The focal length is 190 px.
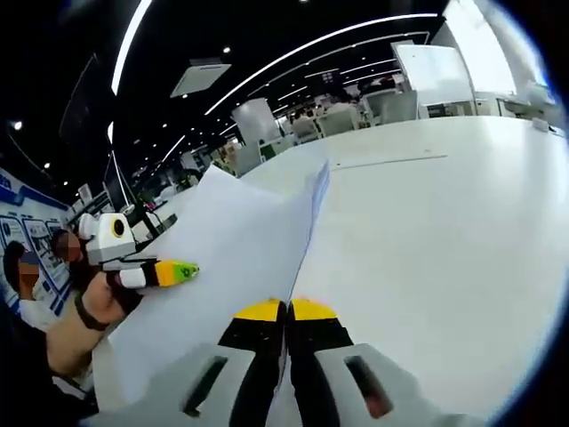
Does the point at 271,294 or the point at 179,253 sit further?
the point at 179,253

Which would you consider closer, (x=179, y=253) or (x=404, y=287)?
(x=404, y=287)

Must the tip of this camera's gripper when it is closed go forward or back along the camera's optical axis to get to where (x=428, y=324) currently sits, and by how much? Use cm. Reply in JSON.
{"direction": "back", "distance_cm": 5.6}

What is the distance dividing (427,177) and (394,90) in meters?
2.069

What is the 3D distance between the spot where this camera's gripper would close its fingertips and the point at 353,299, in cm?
3.8

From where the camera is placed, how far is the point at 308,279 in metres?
0.152

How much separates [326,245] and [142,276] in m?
0.204

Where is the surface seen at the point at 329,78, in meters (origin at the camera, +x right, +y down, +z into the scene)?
(0.673, -2.088, 2.225)

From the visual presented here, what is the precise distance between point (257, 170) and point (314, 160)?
0.332m

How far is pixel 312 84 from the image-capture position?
90.64 inches

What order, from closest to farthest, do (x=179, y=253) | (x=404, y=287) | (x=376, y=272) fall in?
(x=404, y=287), (x=376, y=272), (x=179, y=253)

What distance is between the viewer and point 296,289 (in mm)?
147

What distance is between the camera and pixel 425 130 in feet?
1.366

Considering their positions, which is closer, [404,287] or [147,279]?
[404,287]

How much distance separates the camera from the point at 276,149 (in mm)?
3497

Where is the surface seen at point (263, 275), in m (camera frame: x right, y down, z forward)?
(-0.021, 0.057, 0.177)

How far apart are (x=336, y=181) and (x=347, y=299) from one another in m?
0.238

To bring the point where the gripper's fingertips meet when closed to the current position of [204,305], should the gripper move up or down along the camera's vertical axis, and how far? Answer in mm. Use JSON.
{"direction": "down", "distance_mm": 36}

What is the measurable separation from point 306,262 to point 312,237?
0.133 ft

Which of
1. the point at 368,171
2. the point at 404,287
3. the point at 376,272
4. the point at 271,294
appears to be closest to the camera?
the point at 404,287

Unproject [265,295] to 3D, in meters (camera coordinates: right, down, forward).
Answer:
(-0.017, 0.069, 0.153)

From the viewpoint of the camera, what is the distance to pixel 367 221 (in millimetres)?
187

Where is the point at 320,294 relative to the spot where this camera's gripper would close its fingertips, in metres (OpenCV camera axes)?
(0.016, 0.004, 0.006)

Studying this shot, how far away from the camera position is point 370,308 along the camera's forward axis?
0.104 meters

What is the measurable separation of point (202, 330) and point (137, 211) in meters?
0.750

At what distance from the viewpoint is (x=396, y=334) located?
0.078m

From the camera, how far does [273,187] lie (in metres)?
0.445
